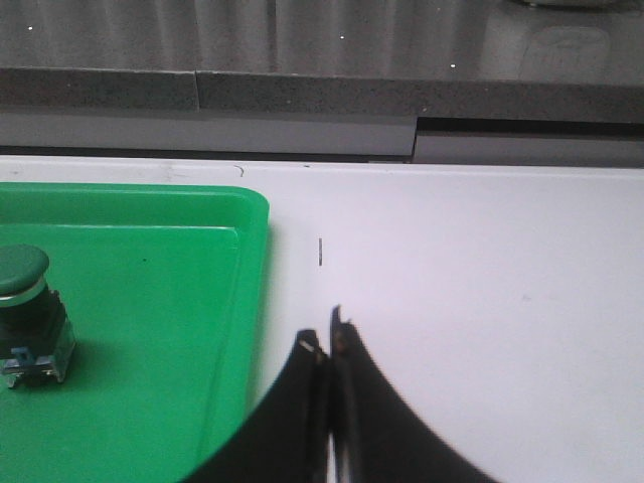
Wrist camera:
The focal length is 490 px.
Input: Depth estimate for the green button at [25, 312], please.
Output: 25 centimeters.
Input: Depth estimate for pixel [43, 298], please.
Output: 26 centimeters.
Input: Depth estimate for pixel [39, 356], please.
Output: 27 centimeters.
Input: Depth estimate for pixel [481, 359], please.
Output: 31 centimeters.
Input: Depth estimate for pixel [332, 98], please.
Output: 50 centimeters.
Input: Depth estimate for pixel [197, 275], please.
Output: 37 centimeters.
